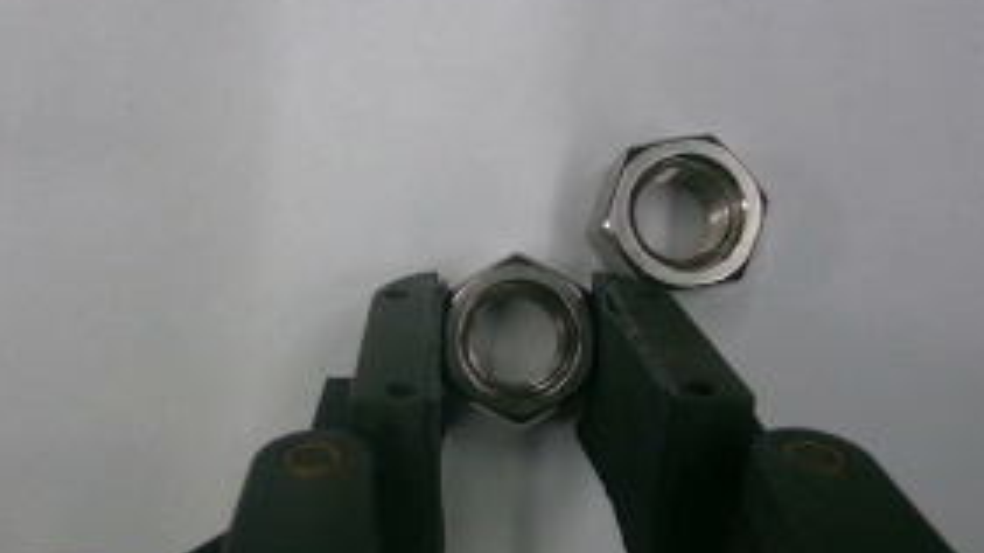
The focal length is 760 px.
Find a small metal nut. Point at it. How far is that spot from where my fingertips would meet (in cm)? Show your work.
Where the fingertips would meet: pixel (524, 327), depth ~ 11.2 cm
Small metal nut: pixel (695, 166), depth ~ 10.5 cm
Forward = object depth - fingertip depth = 10.5 - 11.2 = -0.7 cm
Right of the fingertips ~ 2.3 cm
Down from the fingertips ~ -2.3 cm
Total distance = sqrt(forward**2 + right**2 + down**2) = sqrt((-0.7)**2 + 2.3**2 + (-2.3)**2) = 3.3 cm
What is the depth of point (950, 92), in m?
0.114
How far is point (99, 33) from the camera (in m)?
0.115
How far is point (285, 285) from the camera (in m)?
0.112
